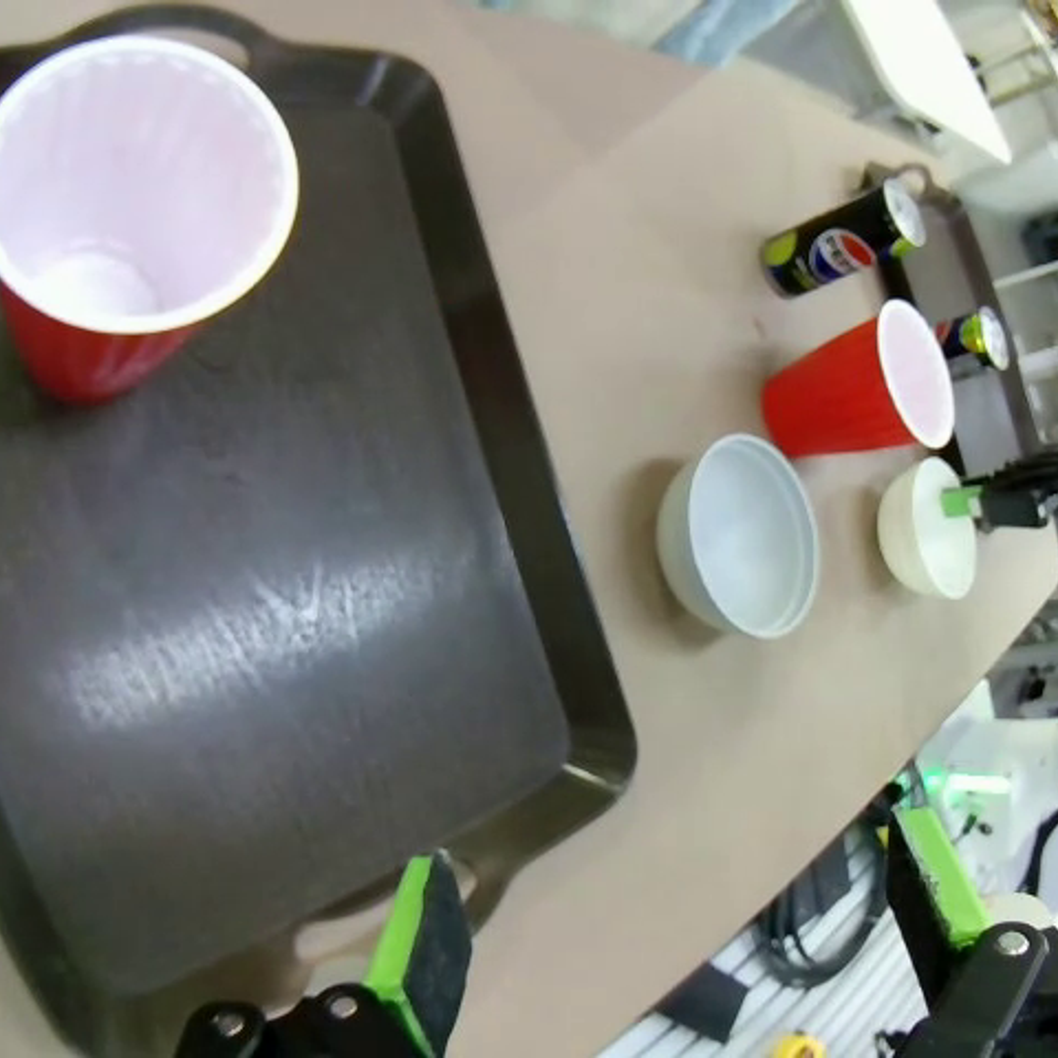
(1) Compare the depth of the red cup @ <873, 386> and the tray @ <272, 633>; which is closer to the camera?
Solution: The tray is nearer.
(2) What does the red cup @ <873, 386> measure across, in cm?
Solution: Maybe 7.7 centimeters.
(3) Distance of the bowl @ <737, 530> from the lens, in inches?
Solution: It's 18.6 inches away.
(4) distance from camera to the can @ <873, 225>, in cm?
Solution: Roughly 50.9 centimeters from the viewpoint.
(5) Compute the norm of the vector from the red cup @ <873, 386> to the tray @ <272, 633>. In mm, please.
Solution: Just about 349 millimeters.
